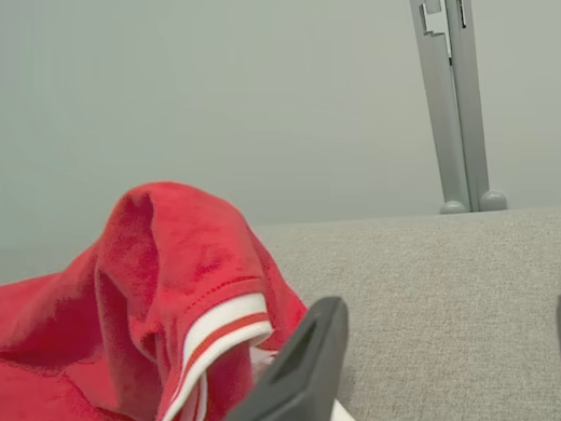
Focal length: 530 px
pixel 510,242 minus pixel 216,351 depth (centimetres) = 17.3
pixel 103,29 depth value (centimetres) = 81.3
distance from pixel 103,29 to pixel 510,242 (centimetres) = 65.1
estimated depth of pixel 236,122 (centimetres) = 79.6
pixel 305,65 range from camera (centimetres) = 72.3
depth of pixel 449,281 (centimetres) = 32.0
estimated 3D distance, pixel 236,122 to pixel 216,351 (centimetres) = 64.1
